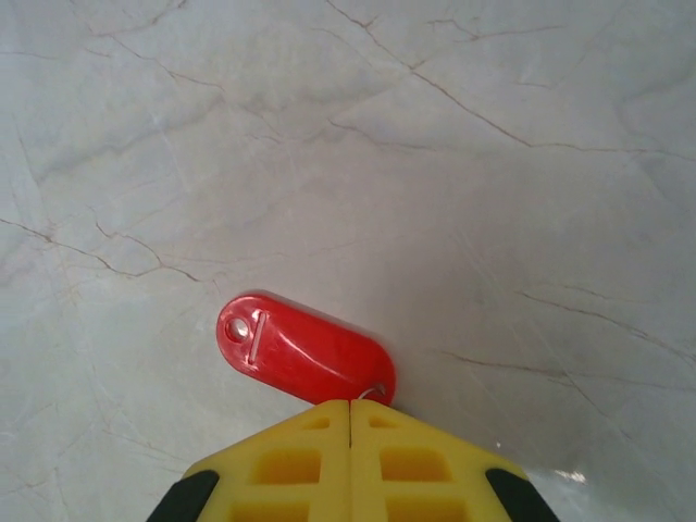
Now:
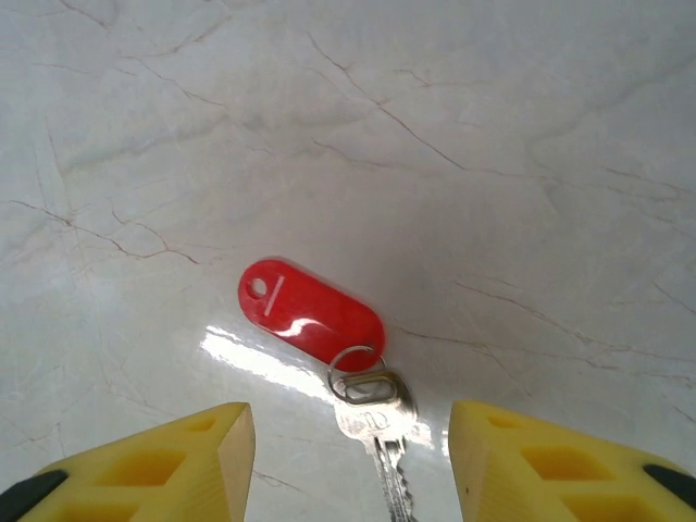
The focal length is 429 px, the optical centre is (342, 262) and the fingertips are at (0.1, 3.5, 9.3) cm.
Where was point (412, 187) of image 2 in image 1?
[461, 173]
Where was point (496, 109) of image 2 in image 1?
[572, 62]
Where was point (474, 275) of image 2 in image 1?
[548, 284]
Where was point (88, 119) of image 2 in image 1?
[61, 114]
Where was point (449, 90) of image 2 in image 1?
[506, 42]
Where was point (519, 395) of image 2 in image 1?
[614, 437]
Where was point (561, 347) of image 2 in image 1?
[672, 375]
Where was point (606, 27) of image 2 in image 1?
out of view
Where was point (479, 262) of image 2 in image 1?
[553, 267]
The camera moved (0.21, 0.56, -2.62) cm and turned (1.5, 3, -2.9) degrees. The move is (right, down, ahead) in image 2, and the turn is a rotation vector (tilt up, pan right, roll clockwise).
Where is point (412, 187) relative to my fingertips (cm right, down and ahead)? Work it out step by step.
In image 1: (461, 173)
Lens distortion: small
With the camera's turn undone = (461, 173) rotated by (-1.5, -3, 2.9) degrees = (441, 191)
Shift in x = 441 - 412 = 29 px
Pixels from centre = 441 - 342 = 99 px
Depth = (focal length * move right - pixels from centre * move ahead) / shift = (429 * 0.21 - 99 * (-2.62)) / 29 = (90.09 - (-259.38)) / 29 = 349.47 / 29 = 12.1 cm
Right of the camera = (x - centre x) * depth / focal length = (412 - 342) * 12.1 / 429 = 2.0 cm
Down from the camera = (y - centre y) * depth / focal length = (187 - 262) * 12.1 / 429 = -2.1 cm
From the fingertips = (right, down, depth) - fingertips = (2.0, -2.1, 12.1) - (0.1, 3.5, 9.3) = (1.9, -5.6, 2.8) cm
Between the fingers? no
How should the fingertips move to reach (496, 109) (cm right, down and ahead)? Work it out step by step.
In image 1: (572, 62)
Lens distortion: small
With the camera's turn undone = (572, 62) rotated by (-1.5, -3, 2.9) degrees = (551, 91)
Shift in x = 551 - 496 = 55 px
Pixels from centre = 551 - 342 = 209 px
Depth = (focal length * move right - pixels from centre * move ahead) / shift = (429 * 0.21 - 209 * (-2.62)) / 55 = (90.09 - (-547.58)) / 55 = 637.67 / 55 = 11.6 cm
Right of the camera = (x - centre x) * depth / focal length = (496 - 342) * 11.6 / 429 = 4.2 cm
Down from the camera = (y - centre y) * depth / focal length = (109 - 262) * 11.6 / 429 = -4.1 cm
From the fingertips = (right, down, depth) - fingertips = (4.2, -4.1, 11.6) - (0.1, 3.5, 9.3) = (4.1, -7.6, 2.3) cm
Between the fingers? no
